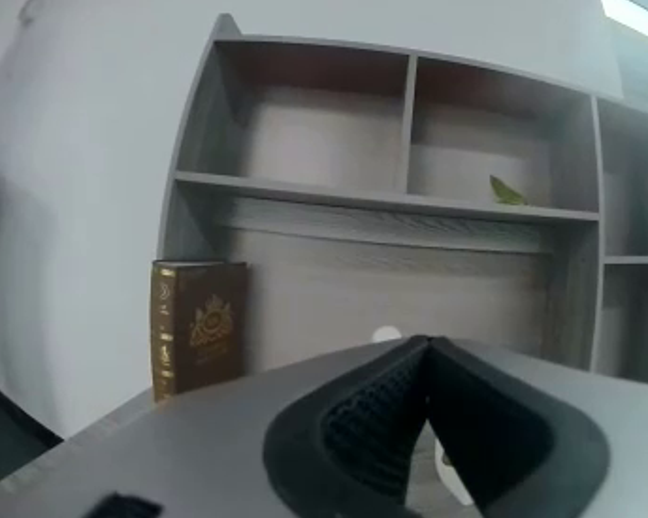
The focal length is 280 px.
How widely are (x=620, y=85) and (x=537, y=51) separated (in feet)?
0.845

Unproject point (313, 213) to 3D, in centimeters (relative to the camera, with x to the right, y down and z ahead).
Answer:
(-1.8, -7.2, 46.8)

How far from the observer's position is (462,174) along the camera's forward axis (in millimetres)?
438

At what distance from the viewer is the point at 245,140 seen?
1.622ft

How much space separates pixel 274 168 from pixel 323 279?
0.206 meters

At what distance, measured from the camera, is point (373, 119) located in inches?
17.94

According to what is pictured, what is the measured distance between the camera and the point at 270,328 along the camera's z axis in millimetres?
508

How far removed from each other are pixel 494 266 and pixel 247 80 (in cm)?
55.8

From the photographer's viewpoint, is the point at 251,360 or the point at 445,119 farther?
the point at 251,360

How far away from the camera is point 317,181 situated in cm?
47.8

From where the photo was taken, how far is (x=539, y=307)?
16.76 inches

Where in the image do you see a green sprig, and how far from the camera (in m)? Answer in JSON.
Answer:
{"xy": [507, 189], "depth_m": 0.372}

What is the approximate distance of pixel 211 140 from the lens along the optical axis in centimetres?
43.9

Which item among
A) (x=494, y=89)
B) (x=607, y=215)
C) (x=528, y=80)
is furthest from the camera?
(x=607, y=215)

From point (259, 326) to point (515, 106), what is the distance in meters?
0.598

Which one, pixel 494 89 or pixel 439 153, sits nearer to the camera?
pixel 494 89

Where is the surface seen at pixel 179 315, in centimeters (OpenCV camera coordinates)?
(-18.0, 7.3, 36.8)

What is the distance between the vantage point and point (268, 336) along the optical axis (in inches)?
20.05
